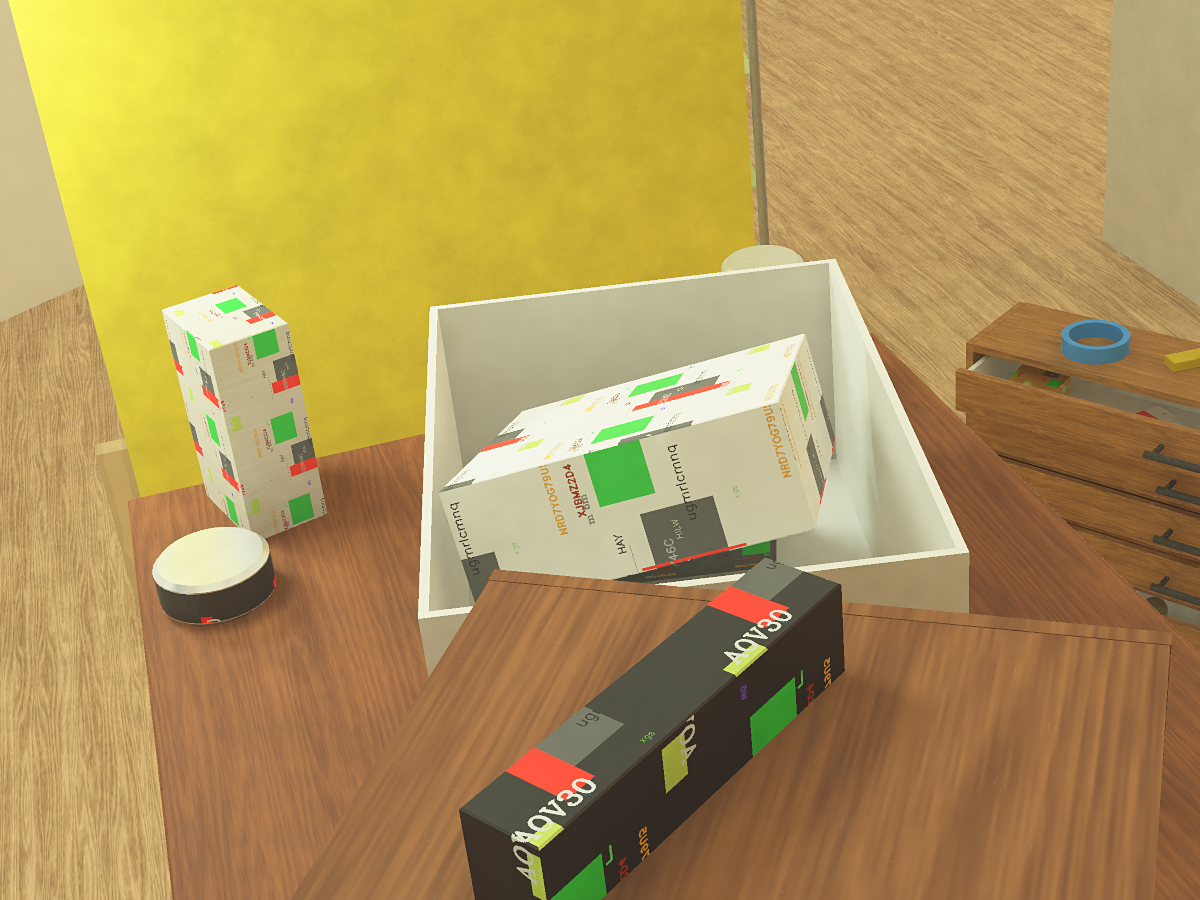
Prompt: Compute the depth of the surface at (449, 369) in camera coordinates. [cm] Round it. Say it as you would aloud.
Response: One hundred thirty-three centimetres.

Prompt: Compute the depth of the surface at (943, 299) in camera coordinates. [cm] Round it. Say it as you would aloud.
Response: Three hundred seventy centimetres.

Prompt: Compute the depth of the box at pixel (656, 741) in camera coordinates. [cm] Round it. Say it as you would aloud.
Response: Sixty-five centimetres.

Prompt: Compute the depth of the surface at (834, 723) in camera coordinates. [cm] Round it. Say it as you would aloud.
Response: Seventy-two centimetres.

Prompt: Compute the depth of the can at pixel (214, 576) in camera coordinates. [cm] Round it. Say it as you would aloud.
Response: One hundred twenty-seven centimetres.

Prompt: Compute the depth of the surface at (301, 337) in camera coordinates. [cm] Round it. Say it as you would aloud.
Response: One hundred seventy-nine centimetres.

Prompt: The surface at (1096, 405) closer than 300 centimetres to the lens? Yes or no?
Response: Yes.

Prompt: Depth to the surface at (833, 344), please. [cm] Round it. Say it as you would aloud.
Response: One hundred thirty-three centimetres.

